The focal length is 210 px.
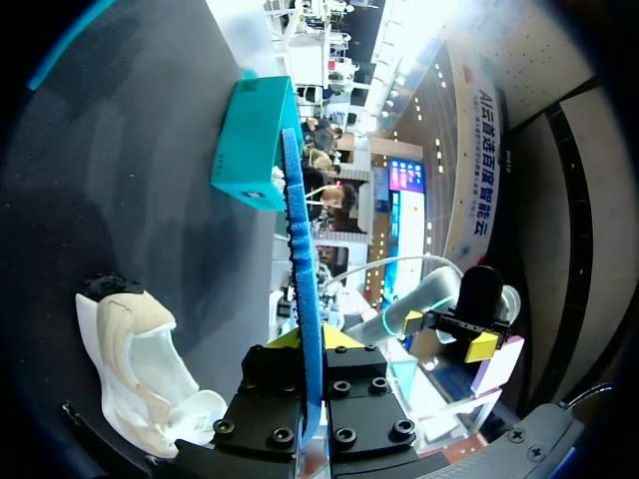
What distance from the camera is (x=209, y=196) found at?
40.3cm

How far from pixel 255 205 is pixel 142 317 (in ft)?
1.795

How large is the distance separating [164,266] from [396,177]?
22.527ft

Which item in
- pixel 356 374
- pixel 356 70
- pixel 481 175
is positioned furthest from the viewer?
pixel 481 175

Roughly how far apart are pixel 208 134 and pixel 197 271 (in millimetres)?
284

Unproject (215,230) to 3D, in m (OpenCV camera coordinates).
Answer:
(-0.237, -0.033, 0.448)

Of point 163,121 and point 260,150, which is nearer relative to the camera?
point 163,121

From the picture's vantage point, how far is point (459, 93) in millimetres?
4172

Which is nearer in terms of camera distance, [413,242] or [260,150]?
[260,150]

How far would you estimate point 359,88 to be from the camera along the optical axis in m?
4.897

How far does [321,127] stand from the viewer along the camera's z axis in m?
2.869

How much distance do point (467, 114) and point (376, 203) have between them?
445.6 centimetres

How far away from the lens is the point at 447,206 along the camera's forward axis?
5.287 metres

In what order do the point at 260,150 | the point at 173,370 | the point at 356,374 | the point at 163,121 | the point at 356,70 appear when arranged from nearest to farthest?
1. the point at 356,374
2. the point at 173,370
3. the point at 163,121
4. the point at 260,150
5. the point at 356,70

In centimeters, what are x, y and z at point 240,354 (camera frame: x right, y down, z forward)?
(-26.9, 38.3, 62.8)

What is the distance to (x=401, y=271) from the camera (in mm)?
6104

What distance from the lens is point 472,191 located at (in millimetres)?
4879

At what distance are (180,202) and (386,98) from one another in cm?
726.9

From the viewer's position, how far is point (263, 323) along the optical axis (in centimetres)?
93.4

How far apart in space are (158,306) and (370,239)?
6377mm

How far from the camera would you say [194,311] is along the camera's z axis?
36.4 cm

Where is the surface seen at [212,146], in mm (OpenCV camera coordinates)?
(-224, -209, 374)
